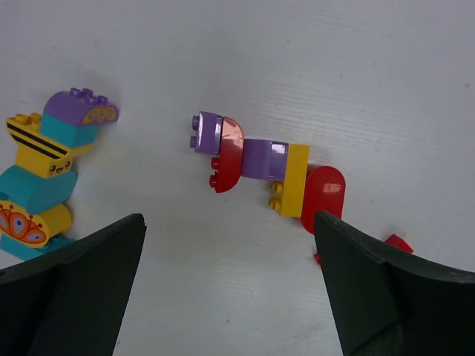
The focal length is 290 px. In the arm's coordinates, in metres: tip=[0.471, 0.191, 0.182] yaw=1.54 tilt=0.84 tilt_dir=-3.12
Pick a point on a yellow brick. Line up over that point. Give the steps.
Yellow brick: pixel (292, 188)
Spot straight below the gripper: (243, 194)
Error right in the image ≈ 0.045 m
Error up in the image ≈ 0.008 m
Image right, in the arm's axes = (cos(yaw), sin(yaw)) = (cos(1.54), sin(1.54)) = (0.031, 1.000)
Image up, in the arm's axes = (-sin(yaw), cos(yaw)) = (-1.000, 0.031)
Move = error right · image right + error up · image up = 0.045 · (0.031, 1.000) + 0.008 · (-1.000, 0.031) = (-0.007, 0.045) m
Goal = tip + move = (0.471, 0.191) + (-0.007, 0.045) = (0.464, 0.236) m
Distance to move = √((-0.007)² + 0.045²) = 0.046 m
Lined up already (within 0.02 m)? 0.046 ≥ 0.02, so no
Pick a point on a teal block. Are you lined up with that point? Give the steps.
Teal block: pixel (55, 129)
Spot straight below the gripper: (243, 194)
Error right in the image ≈ -0.154 m
Error up in the image ≈ 0.060 m
Image right, in the arm's axes = (cos(yaw), sin(yaw)) = (cos(1.54), sin(1.54)) = (0.031, 1.000)
Image up, in the arm's axes = (-sin(yaw), cos(yaw)) = (-1.000, 0.031)
Move = error right · image right + error up · image up = -0.154 · (0.031, 1.000) + 0.060 · (-1.000, 0.031) = (-0.065, -0.152) m
Goal = tip + move = (0.471, 0.191) + (-0.065, -0.152) = (0.406, 0.039) m
Distance to move = √((-0.065)² + (-0.152)²) = 0.165 m
Lined up (within 0.02 m)? 0.165 ≥ 0.02, so no
